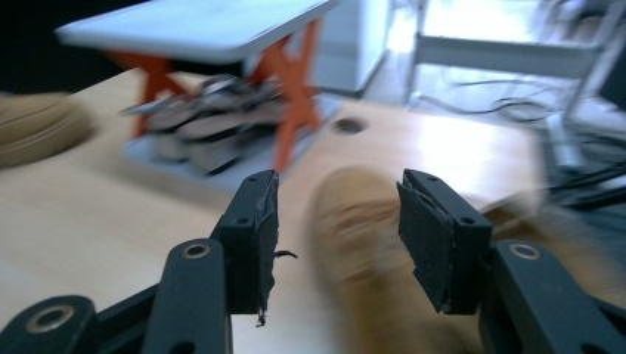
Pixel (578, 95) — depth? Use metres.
Approximately 1.46m.
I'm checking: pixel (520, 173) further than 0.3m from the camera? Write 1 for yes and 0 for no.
1
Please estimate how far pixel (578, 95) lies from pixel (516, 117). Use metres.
~0.27m
